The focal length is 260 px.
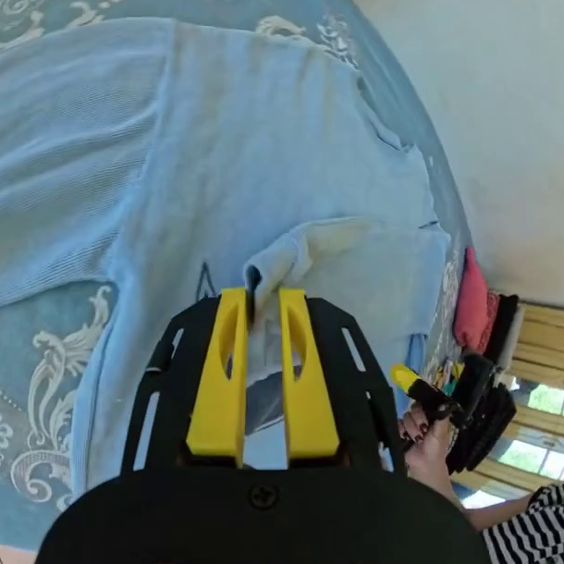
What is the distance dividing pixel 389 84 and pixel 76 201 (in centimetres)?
52.4

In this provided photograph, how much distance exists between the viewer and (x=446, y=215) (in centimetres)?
61.6

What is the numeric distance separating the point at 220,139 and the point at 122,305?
0.148 metres

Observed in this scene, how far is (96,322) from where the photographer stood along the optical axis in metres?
0.146

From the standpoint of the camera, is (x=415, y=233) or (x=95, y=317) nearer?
(x=95, y=317)

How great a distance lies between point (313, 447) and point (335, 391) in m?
0.019

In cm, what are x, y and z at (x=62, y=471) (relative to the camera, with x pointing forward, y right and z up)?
(12.2, -17.4, -14.8)

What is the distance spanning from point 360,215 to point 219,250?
0.209 meters

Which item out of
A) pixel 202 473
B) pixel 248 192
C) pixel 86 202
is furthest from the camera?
pixel 248 192

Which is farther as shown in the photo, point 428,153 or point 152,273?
point 428,153

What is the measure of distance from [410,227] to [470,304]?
587 millimetres

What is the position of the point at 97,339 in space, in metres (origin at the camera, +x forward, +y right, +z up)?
(0.147, -0.126, -0.038)

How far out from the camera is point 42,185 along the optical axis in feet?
0.364

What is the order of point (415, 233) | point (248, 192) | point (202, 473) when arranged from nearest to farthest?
point (202, 473), point (248, 192), point (415, 233)

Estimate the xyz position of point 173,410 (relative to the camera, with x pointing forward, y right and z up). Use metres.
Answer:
(0.065, -0.031, -0.037)

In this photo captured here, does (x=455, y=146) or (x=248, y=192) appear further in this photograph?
(x=455, y=146)

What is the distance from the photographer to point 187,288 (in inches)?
7.33

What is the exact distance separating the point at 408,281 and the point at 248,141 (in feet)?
1.234

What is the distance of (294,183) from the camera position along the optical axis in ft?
0.818

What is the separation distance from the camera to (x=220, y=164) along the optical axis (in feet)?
0.634

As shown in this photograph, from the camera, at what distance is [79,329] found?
139 mm

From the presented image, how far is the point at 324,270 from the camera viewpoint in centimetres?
29.7

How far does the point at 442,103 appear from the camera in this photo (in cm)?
47.0
